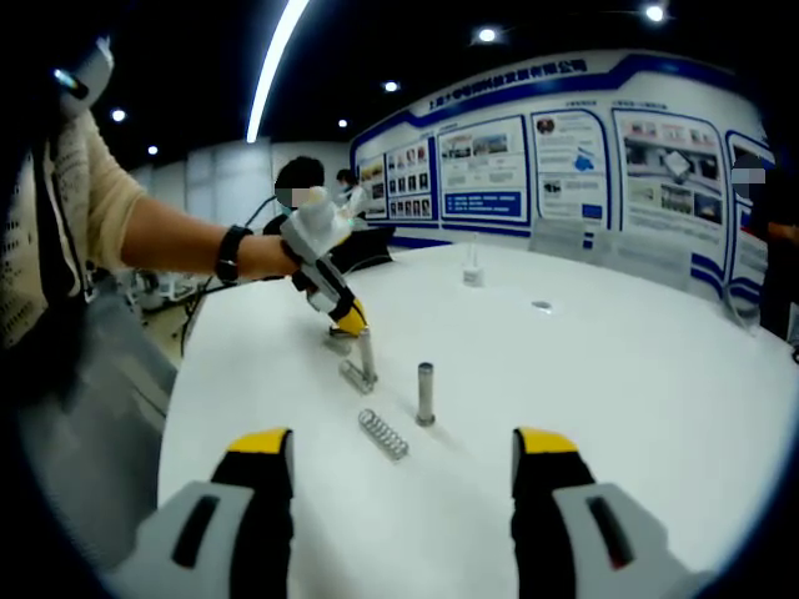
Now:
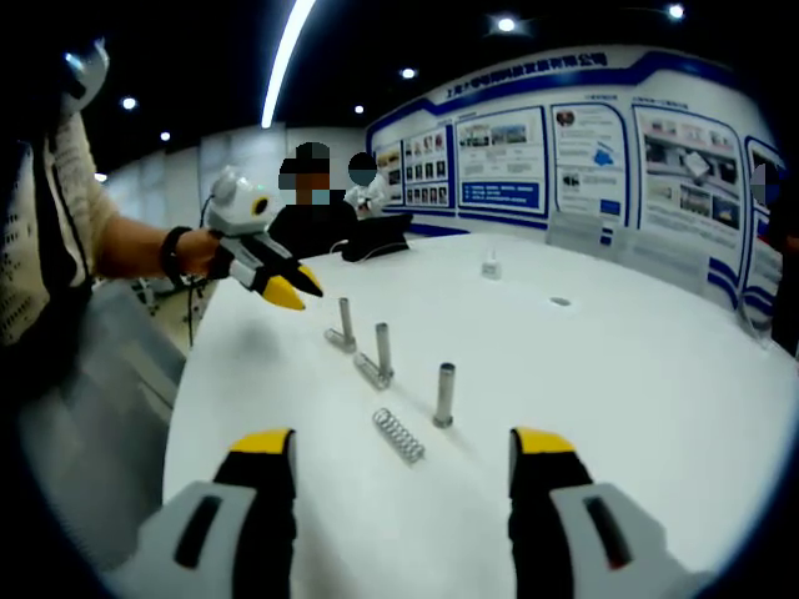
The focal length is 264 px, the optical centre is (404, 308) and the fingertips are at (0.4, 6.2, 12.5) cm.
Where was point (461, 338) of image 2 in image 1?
[443, 343]
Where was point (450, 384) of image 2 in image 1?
[429, 383]
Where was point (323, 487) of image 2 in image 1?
[315, 485]
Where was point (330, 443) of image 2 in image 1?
[318, 443]
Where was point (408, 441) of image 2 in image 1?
[392, 439]
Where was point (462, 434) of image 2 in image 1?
[446, 432]
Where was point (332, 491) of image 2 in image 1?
[323, 489]
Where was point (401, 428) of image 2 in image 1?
[385, 427]
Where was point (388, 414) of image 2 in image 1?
[373, 415]
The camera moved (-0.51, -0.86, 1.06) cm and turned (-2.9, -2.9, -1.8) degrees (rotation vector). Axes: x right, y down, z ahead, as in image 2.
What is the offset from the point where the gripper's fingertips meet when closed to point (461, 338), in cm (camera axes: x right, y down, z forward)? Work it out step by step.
Same point in image 1: (443, 343)
Lens distortion: small
With the camera's turn undone = (443, 343) rotated by (2.9, 2.9, 1.8) degrees = (456, 331)
Shift in y = 331 - 338 = -7 px, too small to triangulate
Depth by eye: about 32.3 cm
Right of the camera: about 7.2 cm
Down from the camera: about 3.8 cm
Offset = (right, down, depth) - fingertips = (7.2, 3.8, 32.3) - (0.4, 6.2, 12.5) = (6.8, -2.4, 19.8) cm
Between the fingers? no
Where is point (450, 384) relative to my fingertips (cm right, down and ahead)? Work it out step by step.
Same point in image 1: (429, 383)
Lens distortion: too large to triangulate
Depth by eye: about 18.0 cm
Right of the camera: about 3.3 cm
Down from the camera: about 5.4 cm
Offset = (right, down, depth) - fingertips = (3.3, 5.4, 18.0) - (0.4, 6.2, 12.5) = (2.9, -0.8, 5.5) cm
Between the fingers? no
